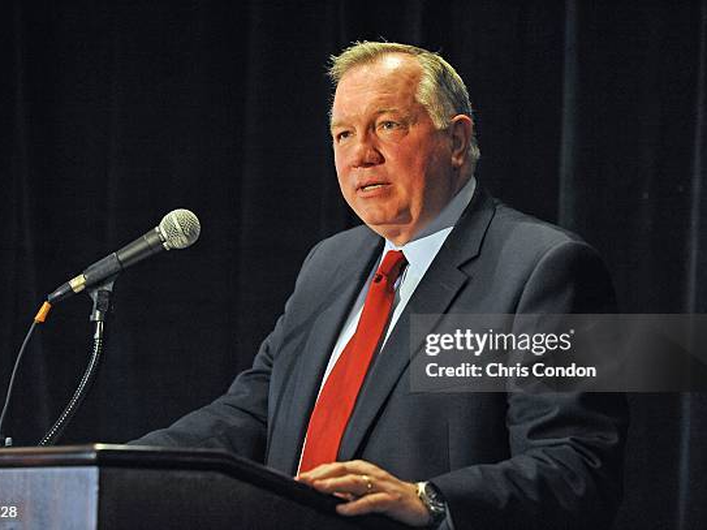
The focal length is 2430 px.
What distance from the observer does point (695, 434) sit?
6259mm

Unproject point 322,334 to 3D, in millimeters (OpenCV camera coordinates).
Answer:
(-66, 146, 5140)

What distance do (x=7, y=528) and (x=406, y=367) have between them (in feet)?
4.66

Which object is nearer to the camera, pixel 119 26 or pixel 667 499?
pixel 667 499

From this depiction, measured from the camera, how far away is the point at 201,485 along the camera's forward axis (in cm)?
319

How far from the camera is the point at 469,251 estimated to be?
4.86 metres

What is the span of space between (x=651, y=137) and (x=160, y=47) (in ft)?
6.32

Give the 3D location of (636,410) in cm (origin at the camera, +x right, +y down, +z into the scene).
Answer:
(74, 38, 641)

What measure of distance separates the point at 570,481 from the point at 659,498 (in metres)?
2.43

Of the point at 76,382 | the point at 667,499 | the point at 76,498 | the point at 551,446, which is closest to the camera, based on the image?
the point at 76,498

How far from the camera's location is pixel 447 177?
17.0ft

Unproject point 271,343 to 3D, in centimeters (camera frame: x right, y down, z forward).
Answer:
(-19, 18, 557)

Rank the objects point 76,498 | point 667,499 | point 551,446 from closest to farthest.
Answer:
1. point 76,498
2. point 551,446
3. point 667,499

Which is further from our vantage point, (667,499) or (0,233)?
(0,233)

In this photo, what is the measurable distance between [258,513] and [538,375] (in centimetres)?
121

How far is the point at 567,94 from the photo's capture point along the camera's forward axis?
6.64 meters

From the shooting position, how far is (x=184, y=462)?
125 inches

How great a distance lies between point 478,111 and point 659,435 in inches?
42.8

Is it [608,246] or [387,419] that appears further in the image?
[608,246]

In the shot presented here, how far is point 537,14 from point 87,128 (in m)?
1.70

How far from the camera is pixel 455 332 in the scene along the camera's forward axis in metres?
4.61

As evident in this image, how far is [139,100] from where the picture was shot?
770 centimetres

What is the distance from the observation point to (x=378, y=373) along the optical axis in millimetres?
4602
